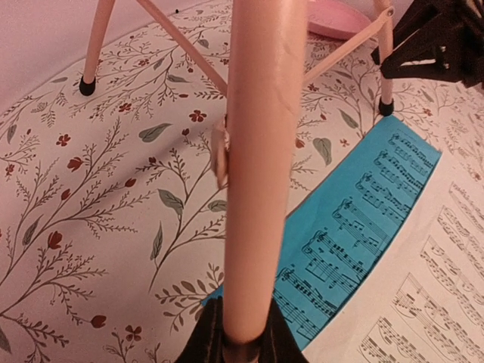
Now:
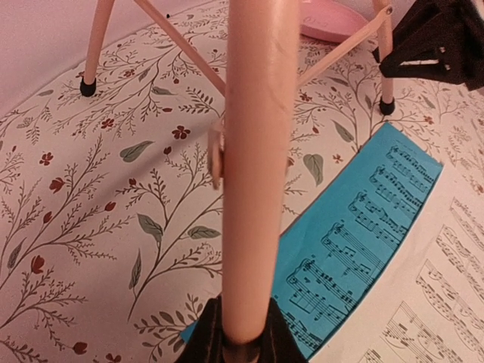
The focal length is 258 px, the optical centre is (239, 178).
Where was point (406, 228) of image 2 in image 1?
[409, 207]
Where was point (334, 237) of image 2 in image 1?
[344, 211]
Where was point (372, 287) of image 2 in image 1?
[380, 259]
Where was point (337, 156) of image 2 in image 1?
[344, 141]
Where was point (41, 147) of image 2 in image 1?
[58, 129]
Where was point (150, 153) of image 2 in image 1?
[168, 134]
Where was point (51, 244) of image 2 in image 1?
[69, 220]
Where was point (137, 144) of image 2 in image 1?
[155, 125]
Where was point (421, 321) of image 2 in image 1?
[427, 292]
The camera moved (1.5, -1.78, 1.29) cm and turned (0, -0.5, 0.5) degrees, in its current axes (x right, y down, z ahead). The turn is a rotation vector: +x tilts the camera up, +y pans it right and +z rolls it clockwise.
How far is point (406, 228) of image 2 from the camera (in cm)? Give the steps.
Same point in image 1: (409, 207)
Lens distortion: too large to triangulate
Estimated depth ≈ 18.9 cm
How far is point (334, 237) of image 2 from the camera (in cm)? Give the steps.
Same point in image 1: (344, 211)
Lens distortion: too large to triangulate
Estimated depth ≈ 18.3 cm
